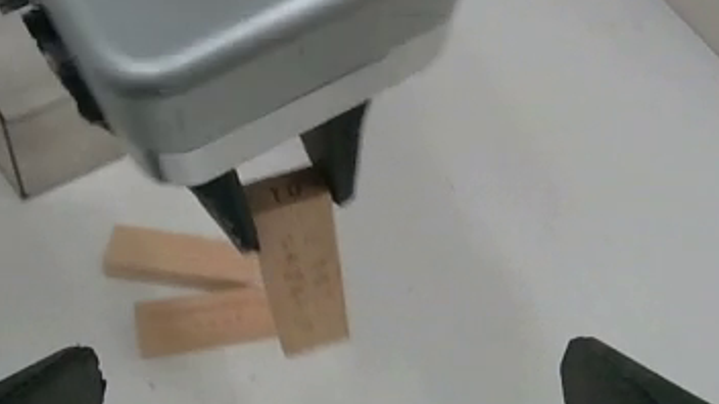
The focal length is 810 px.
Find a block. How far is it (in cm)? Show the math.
Pixel: (139, 251)
Opposite edges: (179, 284), (185, 235)
Apparent size = sqrt((185 - 179)**2 + (284 - 235)**2) = 49 px
True size ~ 2.6 cm
Depth = focal length * true size / apparent size = 810 * 2.6 / 49 = 43.0 cm
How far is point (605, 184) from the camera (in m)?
0.511
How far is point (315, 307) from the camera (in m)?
0.267
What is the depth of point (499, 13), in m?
0.597
